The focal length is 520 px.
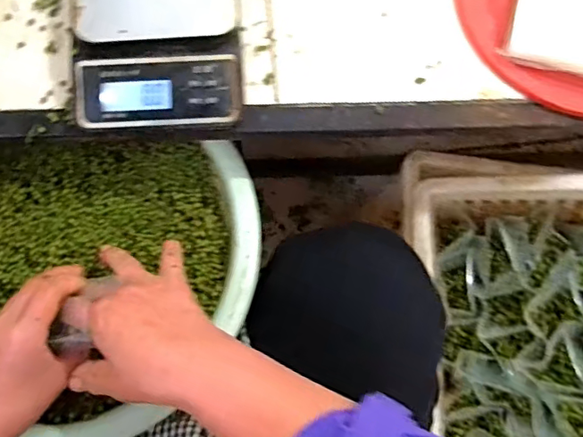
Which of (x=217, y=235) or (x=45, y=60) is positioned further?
(x=217, y=235)

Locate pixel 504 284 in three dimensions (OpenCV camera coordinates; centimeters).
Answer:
(21.6, 6.2, 64.0)

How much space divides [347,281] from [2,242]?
1.089ft

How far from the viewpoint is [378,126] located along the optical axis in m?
0.501

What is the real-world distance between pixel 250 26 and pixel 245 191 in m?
0.163

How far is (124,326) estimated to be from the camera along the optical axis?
0.354 m

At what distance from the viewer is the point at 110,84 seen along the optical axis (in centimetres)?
42.6

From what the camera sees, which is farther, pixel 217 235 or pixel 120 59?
pixel 217 235

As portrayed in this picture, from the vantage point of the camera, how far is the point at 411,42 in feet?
1.709

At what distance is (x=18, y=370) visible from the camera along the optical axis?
364 millimetres

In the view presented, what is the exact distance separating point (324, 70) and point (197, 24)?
131mm

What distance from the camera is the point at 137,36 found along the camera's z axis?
41.0cm

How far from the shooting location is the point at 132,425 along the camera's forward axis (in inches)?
17.63

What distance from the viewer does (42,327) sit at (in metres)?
0.371

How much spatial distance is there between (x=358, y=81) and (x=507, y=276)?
0.280 m

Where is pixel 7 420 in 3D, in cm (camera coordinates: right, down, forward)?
(-20.5, 14.5, 36.4)

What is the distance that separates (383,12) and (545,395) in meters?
0.417

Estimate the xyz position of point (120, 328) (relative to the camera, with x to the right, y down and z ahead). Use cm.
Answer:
(-11.8, 7.4, 35.5)

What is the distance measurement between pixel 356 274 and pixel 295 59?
8.08 inches

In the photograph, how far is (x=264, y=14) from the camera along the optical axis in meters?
0.498
